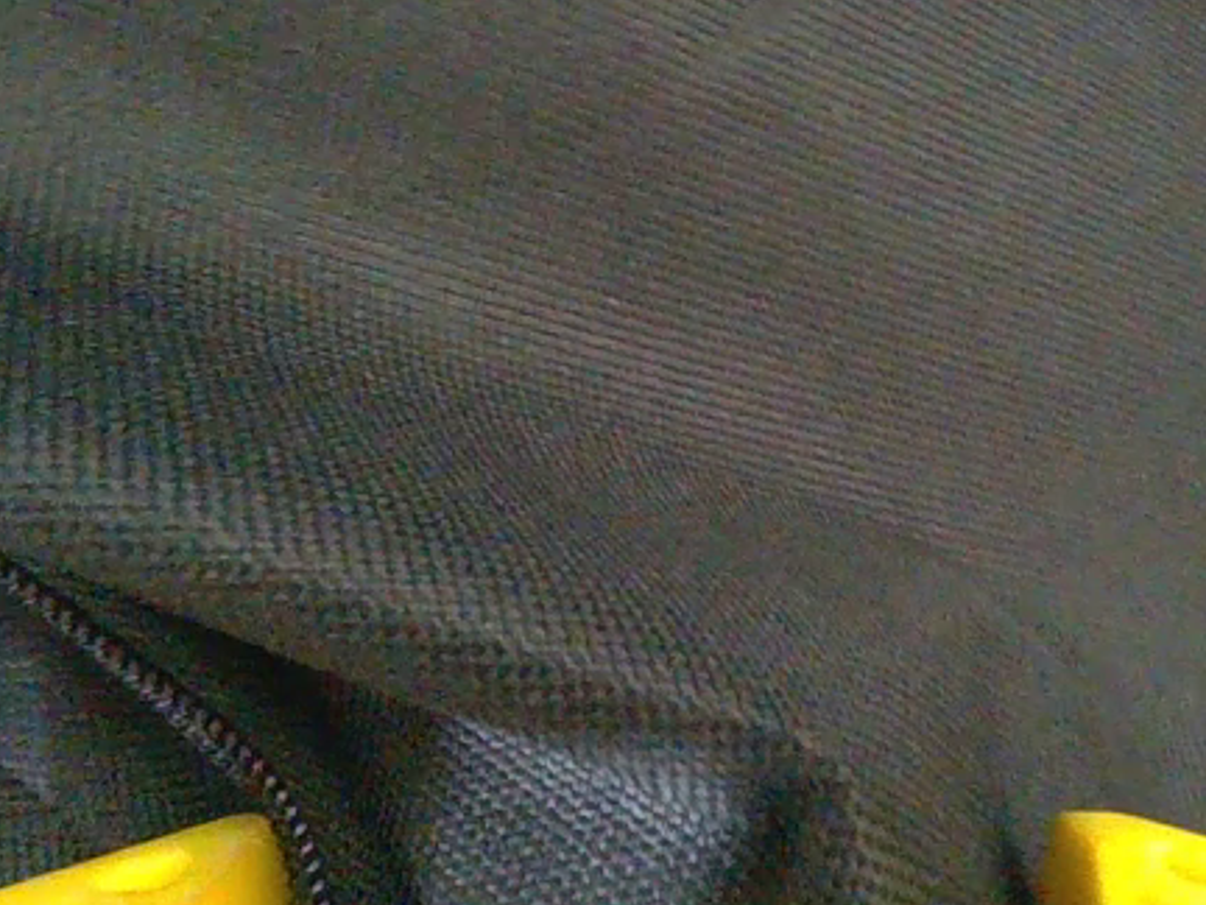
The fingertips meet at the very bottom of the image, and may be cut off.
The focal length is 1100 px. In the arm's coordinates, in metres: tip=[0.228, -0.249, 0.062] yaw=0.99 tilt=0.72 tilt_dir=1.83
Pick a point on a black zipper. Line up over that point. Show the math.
Black zipper: at (171, 694)
Where the gripper would land: (673, 873)
Offset right in the picture: about -0.039 m
Offset up in the picture: about 0.016 m
Picture right, in the arm's axes = (cos(yaw), sin(yaw)) = (cos(0.99), sin(0.99)) = (0.549, 0.836)
Picture up, in the arm's axes = (-sin(yaw), cos(yaw)) = (-0.836, 0.549)
Move = offset right * picture right + offset up * picture up = -0.039 * (0.549, 0.836) + 0.016 * (-0.836, 0.549) = (-0.035, -0.024) m
New position = tip + move = (0.228, -0.249) + (-0.035, -0.024) = (0.193, -0.273) m
Length of the move = sqrt((-0.035)^2 + (-0.024)^2) = 0.042 m
Lined up to begin with (within 0.02 m)? 0.042 >= 0.02, so no
